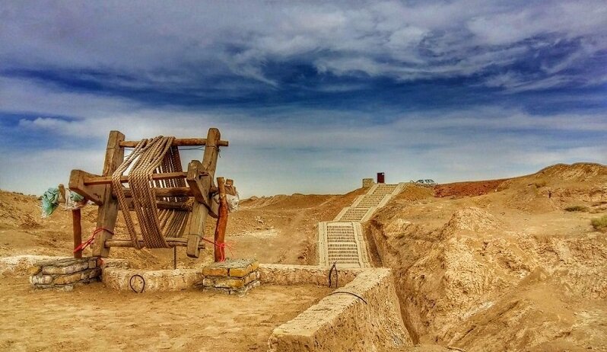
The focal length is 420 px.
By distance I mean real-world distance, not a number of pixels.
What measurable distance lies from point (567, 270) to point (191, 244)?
28.7ft

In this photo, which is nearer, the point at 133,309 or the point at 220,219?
the point at 133,309

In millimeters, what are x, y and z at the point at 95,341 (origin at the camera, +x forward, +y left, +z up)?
(4215, 2074, -1650)

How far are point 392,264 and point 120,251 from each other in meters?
8.47

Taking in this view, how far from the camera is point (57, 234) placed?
44.5ft

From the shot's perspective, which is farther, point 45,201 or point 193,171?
point 45,201

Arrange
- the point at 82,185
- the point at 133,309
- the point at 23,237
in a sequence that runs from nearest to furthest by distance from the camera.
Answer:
the point at 133,309 → the point at 82,185 → the point at 23,237

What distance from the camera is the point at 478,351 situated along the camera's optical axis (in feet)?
26.8

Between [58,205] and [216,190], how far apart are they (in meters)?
2.68

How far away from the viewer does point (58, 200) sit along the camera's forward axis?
687cm

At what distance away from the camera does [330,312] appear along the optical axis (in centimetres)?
409

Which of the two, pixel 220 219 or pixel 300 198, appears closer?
pixel 220 219

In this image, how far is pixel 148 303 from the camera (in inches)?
219

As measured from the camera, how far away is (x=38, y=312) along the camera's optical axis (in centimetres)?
524

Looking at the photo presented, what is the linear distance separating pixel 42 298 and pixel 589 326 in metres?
8.97

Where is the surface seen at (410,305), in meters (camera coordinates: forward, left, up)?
(11.14, -2.82, -3.40)

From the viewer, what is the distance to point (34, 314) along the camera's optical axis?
5.13 m

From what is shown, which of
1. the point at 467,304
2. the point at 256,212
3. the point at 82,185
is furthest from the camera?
the point at 256,212

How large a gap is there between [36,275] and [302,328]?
4.82 metres

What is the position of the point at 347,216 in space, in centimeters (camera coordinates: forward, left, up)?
(2045, -212, -193)

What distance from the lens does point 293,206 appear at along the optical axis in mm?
24859

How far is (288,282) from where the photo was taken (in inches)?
256

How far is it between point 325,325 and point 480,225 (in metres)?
10.3
